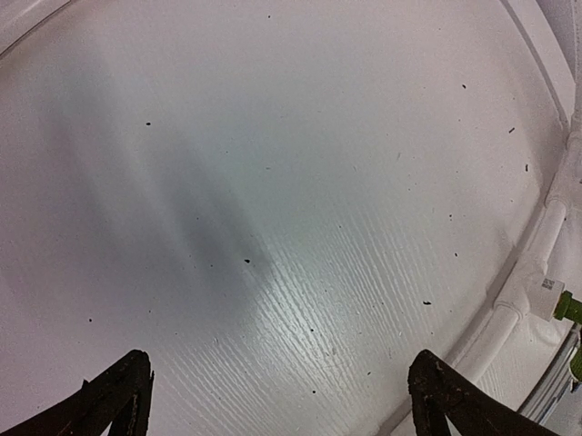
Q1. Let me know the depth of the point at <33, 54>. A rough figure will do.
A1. ~14cm

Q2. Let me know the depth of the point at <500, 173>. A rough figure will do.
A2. ~24cm

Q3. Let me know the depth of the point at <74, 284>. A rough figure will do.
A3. ~14cm

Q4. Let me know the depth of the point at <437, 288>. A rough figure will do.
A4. ~21cm

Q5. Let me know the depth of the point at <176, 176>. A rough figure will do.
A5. ~16cm

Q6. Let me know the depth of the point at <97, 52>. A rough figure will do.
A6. ~15cm

